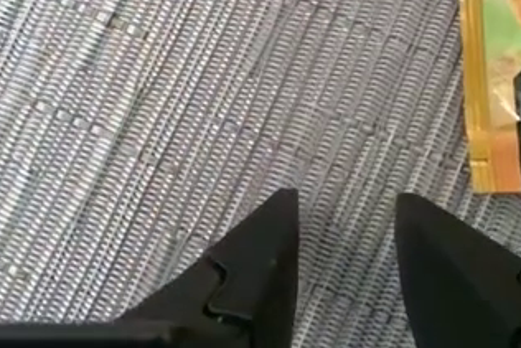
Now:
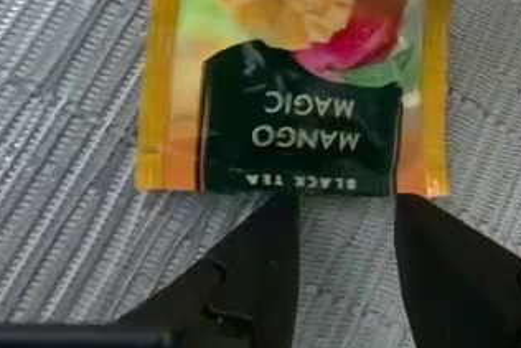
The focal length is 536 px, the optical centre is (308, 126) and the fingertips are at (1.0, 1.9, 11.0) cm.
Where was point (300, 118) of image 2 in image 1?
out of view
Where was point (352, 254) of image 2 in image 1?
out of view
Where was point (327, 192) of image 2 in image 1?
out of view
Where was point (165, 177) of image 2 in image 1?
[497, 181]
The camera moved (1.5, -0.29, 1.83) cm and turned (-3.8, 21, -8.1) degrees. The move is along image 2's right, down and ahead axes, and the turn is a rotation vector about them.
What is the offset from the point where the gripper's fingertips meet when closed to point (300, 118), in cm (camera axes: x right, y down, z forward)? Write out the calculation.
In image 1: out of view, so can't triangulate
Estimated depth ≈ 10.8 cm
Right of the camera = (x − centre x) × depth ÷ focal length = (300 − 308) × 10.8 ÷ 536 = -0.2 cm
Down from the camera = (y − centre y) × depth ÷ focal length = (118 − 126) × 10.8 ÷ 536 = -0.2 cm
Offset = (right, down, depth) − fingertips = (-0.2, -0.2, 10.8) − (1.0, 1.9, 11.0) = (-1.2, -2.1, -0.2) cm
Between the fingers? no
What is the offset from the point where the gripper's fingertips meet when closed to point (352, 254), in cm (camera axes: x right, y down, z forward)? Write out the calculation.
In image 1: out of view, so can't triangulate
Estimated depth ≈ 11.7 cm
Right of the camera = (x − centre x) × depth ÷ focal length = (352 − 308) × 11.7 ÷ 536 = 1.0 cm
Down from the camera = (y − centre y) × depth ÷ focal length = (254 − 126) × 11.7 ÷ 536 = 2.8 cm
Offset = (right, down, depth) − fingertips = (1.0, 2.8, 11.7) − (1.0, 1.9, 11.0) = (0.0, 0.9, 0.7) cm
Between the fingers? maybe
